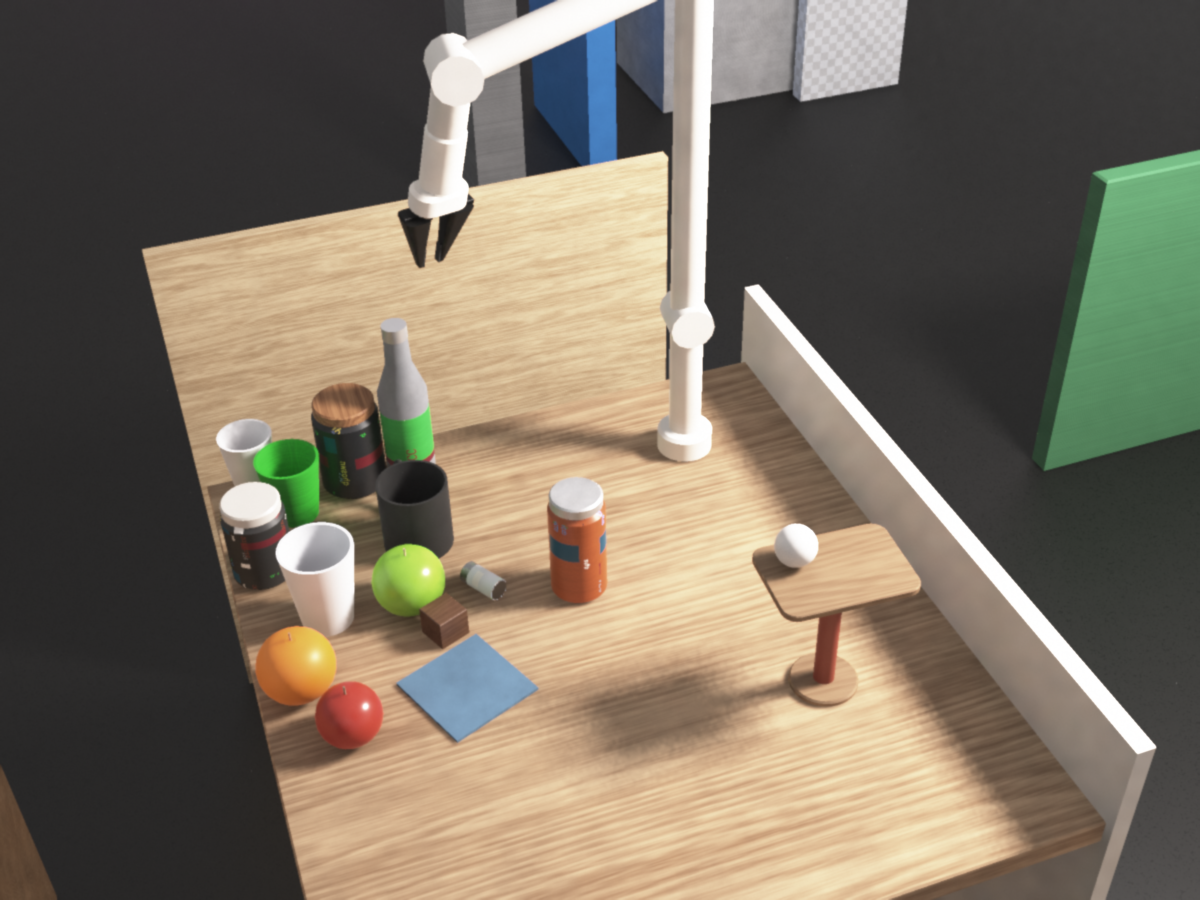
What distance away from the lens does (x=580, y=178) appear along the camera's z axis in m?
2.134

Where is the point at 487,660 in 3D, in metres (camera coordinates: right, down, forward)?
(-0.122, 0.228, 1.565)

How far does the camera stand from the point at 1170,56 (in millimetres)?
4463

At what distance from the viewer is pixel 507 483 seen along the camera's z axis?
5.926 ft

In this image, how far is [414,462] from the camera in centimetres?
170.0

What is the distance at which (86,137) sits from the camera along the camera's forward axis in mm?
4171

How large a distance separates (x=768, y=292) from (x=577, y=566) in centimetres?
196.6

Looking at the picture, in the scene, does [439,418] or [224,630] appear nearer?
[439,418]

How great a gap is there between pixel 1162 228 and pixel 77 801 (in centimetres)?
210.5

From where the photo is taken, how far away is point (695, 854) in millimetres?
1369

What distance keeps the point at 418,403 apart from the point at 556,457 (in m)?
0.215

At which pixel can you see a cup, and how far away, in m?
(323, 589), 1.549 m

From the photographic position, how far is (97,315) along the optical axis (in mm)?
3425

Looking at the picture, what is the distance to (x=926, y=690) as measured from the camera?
5.000 feet

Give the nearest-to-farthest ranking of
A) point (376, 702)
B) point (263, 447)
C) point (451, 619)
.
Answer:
point (376, 702)
point (451, 619)
point (263, 447)

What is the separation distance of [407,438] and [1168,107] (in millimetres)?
3233

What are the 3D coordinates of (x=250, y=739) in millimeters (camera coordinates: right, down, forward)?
(-579, 480, 2397)
